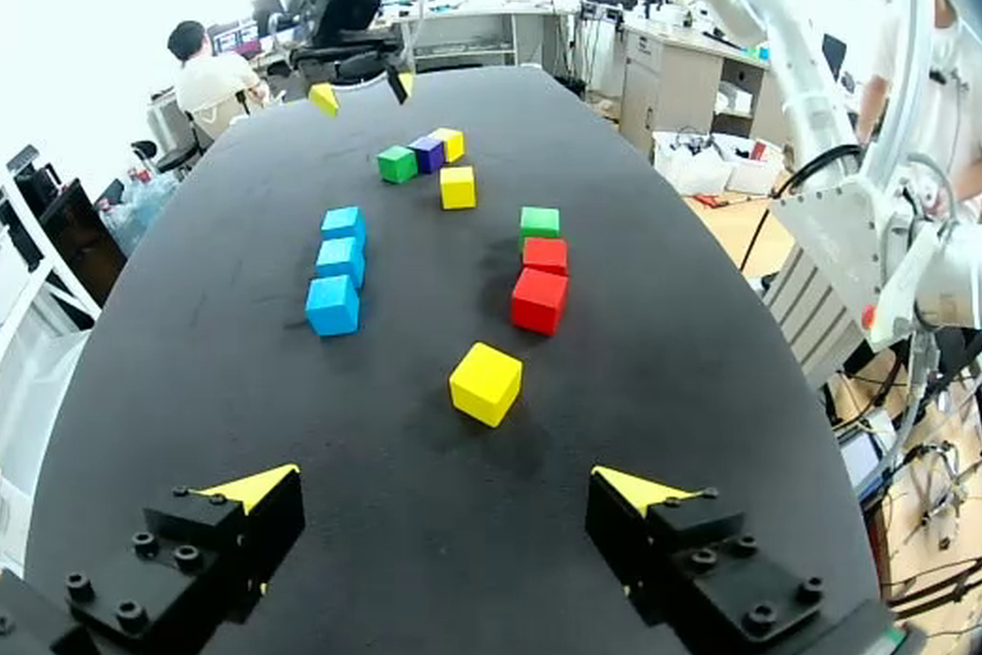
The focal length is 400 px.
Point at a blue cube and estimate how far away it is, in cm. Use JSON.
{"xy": [332, 309], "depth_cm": 26.5}
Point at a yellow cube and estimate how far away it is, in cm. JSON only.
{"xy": [486, 381], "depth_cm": 21.3}
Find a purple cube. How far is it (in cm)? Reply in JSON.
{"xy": [431, 151], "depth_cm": 40.0}
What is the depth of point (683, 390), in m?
0.224
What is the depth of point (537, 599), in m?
0.161
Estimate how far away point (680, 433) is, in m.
0.206
